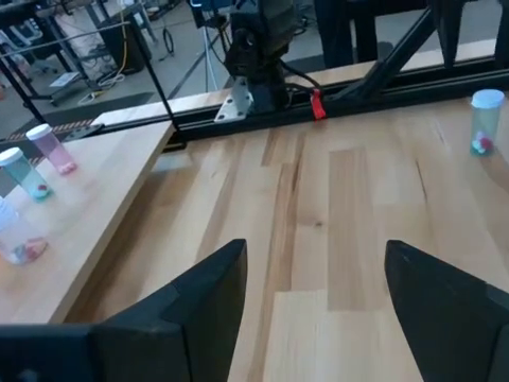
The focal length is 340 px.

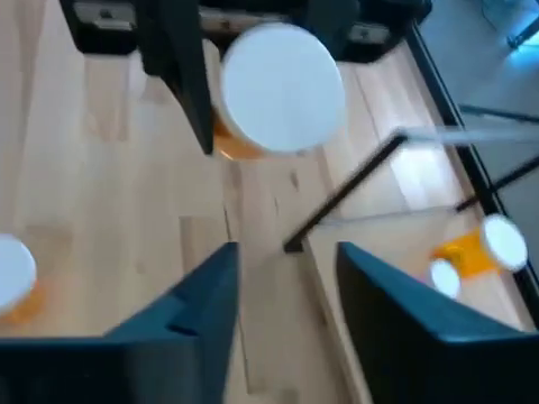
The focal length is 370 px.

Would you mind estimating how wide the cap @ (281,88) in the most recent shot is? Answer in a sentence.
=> It's about 4.4 cm across.
